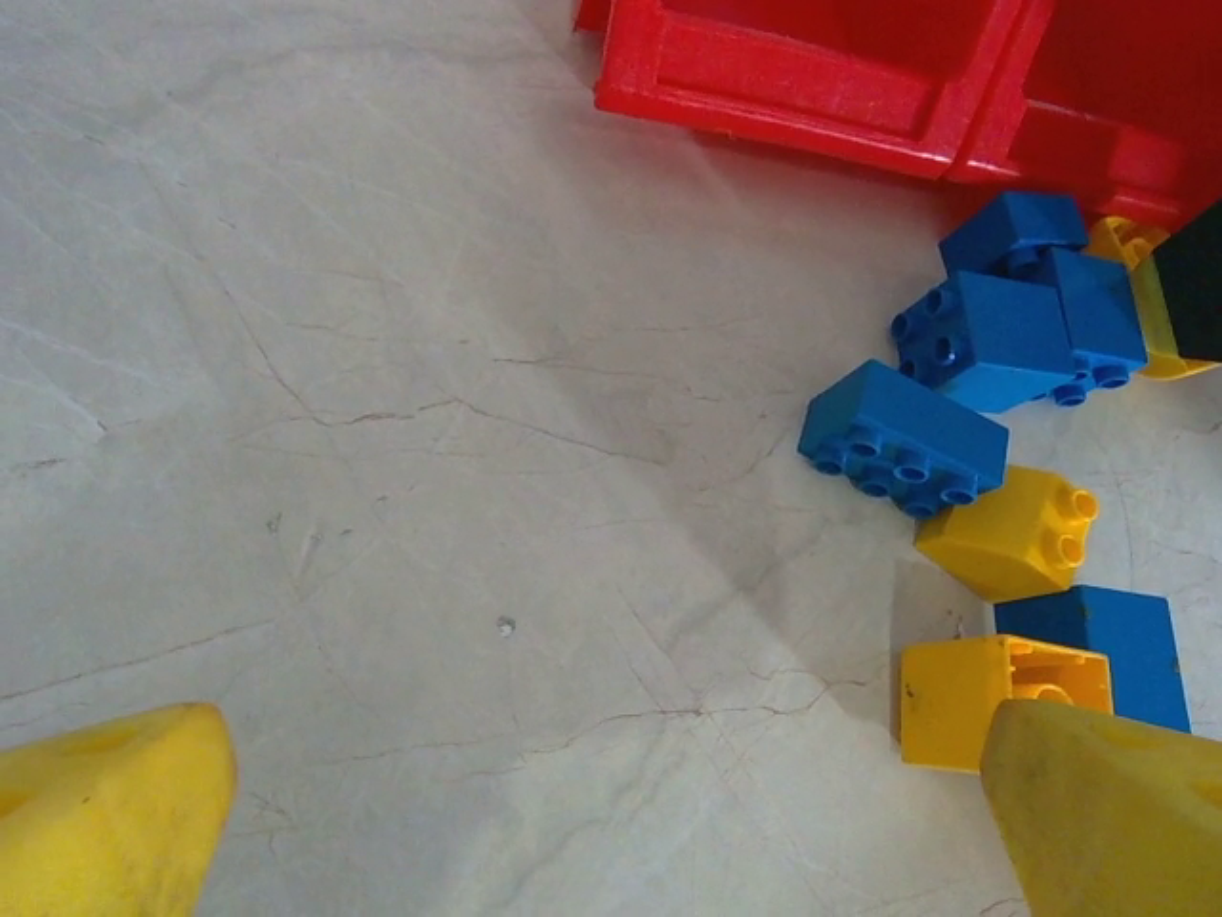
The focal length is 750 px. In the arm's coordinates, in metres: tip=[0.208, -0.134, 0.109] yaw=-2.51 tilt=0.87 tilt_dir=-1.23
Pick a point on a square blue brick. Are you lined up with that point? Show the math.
Square blue brick: at (902, 440)
Where the gripper would land if lowered straight down: (476, 749)
Offset right in the picture ≈ 0.104 m
Offset up in the picture ≈ 0.076 m
Picture right, in the arm's axes = (cos(yaw), sin(yaw)) = (cos(-2.51), sin(-2.51)) = (-0.807, -0.590)
Picture up, in the arm's axes = (-sin(yaw), cos(yaw)) = (0.590, -0.807)
Move = offset right × picture right + offset up × picture up = 0.104 × (-0.807, -0.590) + 0.076 × (0.590, -0.807) = (-0.039, -0.123) m
New position = tip + move = (0.208, -0.134) + (-0.039, -0.123) = (0.169, -0.257) m
Distance to move = √((-0.039)² + (-0.123)²) = 0.129 m
Lined up (within 0.02 m)? 0.129 ≥ 0.02, so no
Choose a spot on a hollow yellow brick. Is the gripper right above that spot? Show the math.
Hollow yellow brick: at (1012, 545)
Where the gripper would land if lowered straight down: (476, 749)
Offset right in the picture ≈ 0.142 m
Offset up in the picture ≈ 0.051 m
Picture right, in the arm's axes = (cos(yaw), sin(yaw)) = (cos(-2.51), sin(-2.51)) = (-0.807, -0.590)
Picture up, in the arm's axes = (-sin(yaw), cos(yaw)) = (0.590, -0.807)
Move = offset right × picture right + offset up × picture up = 0.142 × (-0.807, -0.590) + 0.051 × (0.590, -0.807) = (-0.085, -0.125) m
New position = tip + move = (0.208, -0.134) + (-0.085, -0.125) = (0.123, -0.259) m
Distance to move = √((-0.085)² + (-0.125)²) = 0.151 m
Lined up (within 0.02 m)? 0.151 ≥ 0.02, so no
